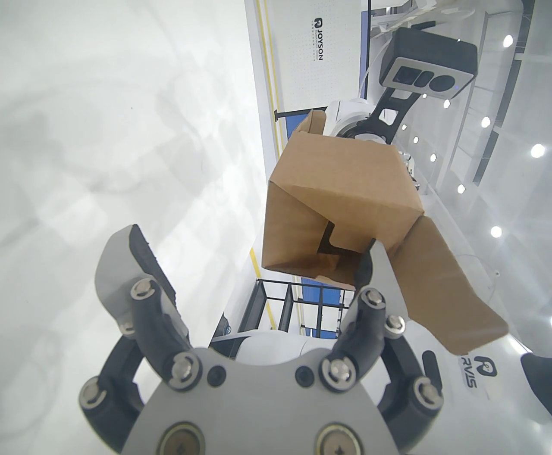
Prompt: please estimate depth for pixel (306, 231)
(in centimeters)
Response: It's roughly 13.5 centimeters from the lens.

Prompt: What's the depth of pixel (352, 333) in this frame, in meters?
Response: Approximately 0.069 meters.

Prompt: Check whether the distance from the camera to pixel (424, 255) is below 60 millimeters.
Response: No

